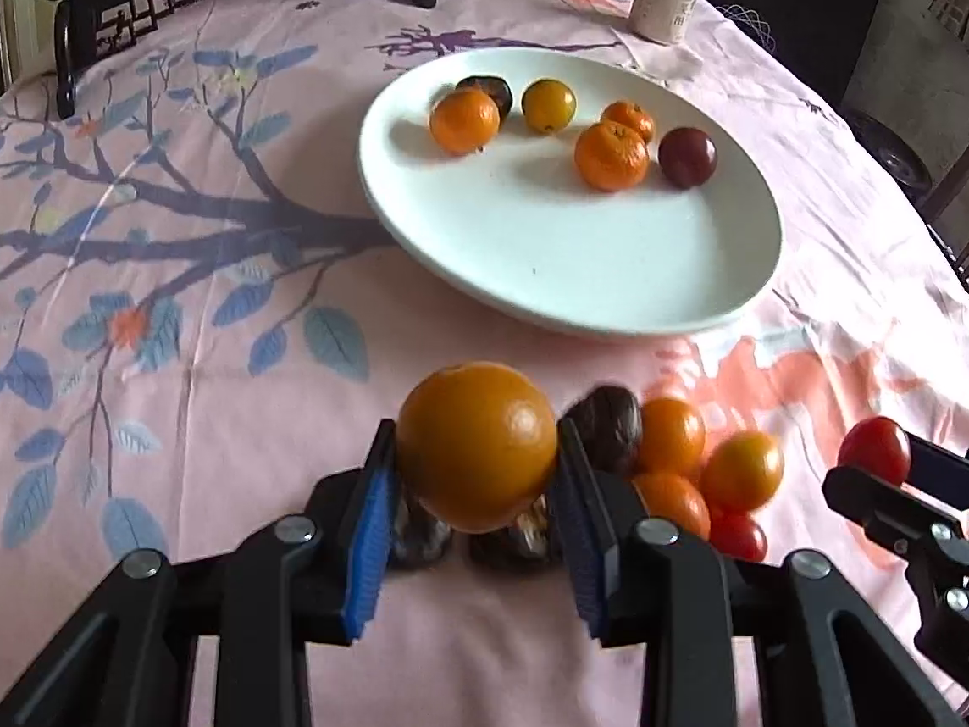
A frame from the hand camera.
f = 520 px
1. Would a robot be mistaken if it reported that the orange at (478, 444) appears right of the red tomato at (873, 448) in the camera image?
Yes
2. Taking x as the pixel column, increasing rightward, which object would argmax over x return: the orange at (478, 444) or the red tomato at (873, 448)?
The red tomato
